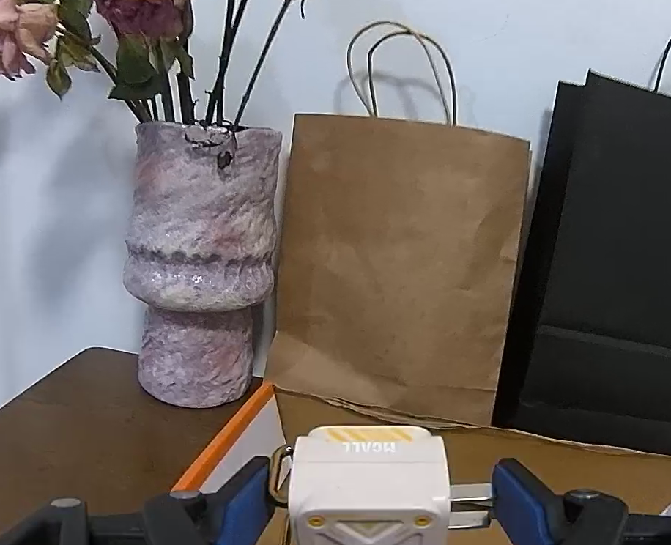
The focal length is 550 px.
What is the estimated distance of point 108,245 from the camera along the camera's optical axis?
0.571m

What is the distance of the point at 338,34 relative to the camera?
0.485 meters

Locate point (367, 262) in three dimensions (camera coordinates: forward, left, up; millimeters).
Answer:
(460, -27, 8)

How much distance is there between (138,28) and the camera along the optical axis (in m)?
0.332

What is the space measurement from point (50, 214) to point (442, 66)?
45.5 cm

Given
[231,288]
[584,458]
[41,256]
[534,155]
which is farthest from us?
[41,256]

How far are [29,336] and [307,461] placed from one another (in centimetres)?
61.7

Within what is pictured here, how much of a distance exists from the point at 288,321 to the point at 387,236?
12.1 centimetres

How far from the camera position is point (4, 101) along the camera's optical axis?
561 millimetres

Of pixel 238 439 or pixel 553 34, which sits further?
pixel 553 34

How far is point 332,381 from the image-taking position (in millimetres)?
473

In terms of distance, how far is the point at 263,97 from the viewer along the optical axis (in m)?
0.510

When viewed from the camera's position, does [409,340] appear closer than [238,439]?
No

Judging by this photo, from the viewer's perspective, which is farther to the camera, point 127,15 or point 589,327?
point 589,327

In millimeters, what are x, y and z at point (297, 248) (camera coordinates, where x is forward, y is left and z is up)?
(483, 33, 21)

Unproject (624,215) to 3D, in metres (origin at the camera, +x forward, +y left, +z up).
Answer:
(0.372, -0.216, 0.048)

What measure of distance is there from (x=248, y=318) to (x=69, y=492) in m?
0.223

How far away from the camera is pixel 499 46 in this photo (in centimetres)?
46.2

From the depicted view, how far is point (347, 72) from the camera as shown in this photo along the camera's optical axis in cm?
49.2

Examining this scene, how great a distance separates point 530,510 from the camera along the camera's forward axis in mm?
104

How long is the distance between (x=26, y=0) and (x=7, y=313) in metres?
0.434

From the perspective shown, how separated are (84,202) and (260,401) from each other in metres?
0.361

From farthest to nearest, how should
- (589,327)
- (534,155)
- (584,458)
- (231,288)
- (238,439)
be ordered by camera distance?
(534,155), (231,288), (589,327), (584,458), (238,439)
